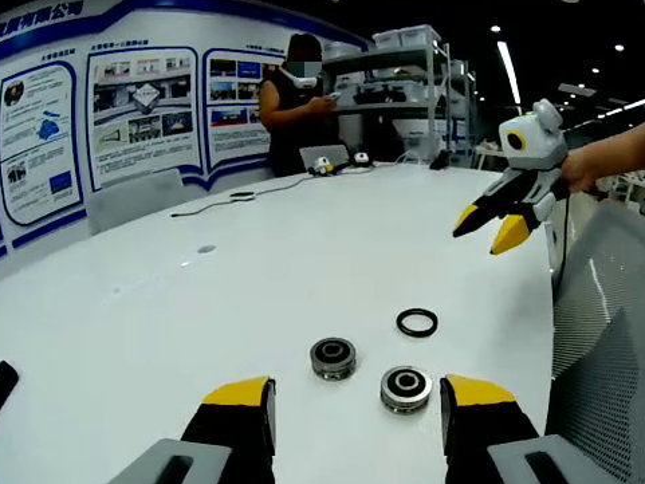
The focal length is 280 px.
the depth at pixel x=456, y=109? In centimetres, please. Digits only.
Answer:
278.3
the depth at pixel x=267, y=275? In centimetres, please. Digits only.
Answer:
43.6
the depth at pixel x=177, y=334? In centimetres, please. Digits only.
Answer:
30.4
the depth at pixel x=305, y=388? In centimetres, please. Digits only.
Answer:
22.7
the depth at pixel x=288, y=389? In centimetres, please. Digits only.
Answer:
22.6
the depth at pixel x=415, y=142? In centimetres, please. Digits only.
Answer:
235.8
